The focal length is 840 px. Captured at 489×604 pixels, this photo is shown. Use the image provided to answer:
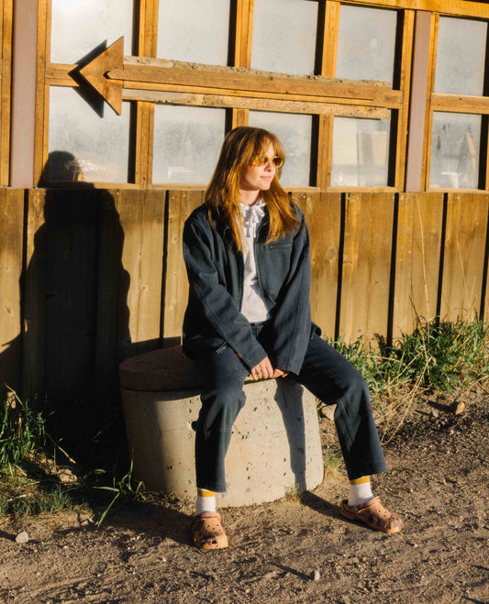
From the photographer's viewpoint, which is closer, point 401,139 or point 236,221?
point 236,221

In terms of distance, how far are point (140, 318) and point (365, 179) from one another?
209 centimetres

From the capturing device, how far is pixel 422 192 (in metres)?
5.91

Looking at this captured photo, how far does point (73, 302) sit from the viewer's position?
14.9 feet

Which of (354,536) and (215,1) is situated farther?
(215,1)

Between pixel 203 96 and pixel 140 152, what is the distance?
53cm

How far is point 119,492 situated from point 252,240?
1.35m

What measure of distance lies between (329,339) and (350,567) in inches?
88.5

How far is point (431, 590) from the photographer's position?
10.4 feet

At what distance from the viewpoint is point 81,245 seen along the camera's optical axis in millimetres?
4523

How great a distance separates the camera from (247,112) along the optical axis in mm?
5348

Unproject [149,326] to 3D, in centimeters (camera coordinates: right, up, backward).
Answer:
(-54, -14, -475)

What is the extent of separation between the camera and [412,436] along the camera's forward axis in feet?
16.2

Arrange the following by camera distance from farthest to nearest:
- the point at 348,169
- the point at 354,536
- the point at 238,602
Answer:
the point at 348,169
the point at 354,536
the point at 238,602

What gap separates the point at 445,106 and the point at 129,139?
242cm

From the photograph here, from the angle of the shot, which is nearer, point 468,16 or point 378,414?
point 378,414

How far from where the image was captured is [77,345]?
459cm

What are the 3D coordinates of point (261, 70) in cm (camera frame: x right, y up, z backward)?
(11, 149, -538)

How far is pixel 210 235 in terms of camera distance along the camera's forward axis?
388cm

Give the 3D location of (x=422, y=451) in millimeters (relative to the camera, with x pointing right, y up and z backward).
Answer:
(999, -839, -4711)

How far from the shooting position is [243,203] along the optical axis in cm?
405

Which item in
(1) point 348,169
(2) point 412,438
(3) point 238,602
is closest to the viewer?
(3) point 238,602

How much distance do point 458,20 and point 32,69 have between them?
3159mm
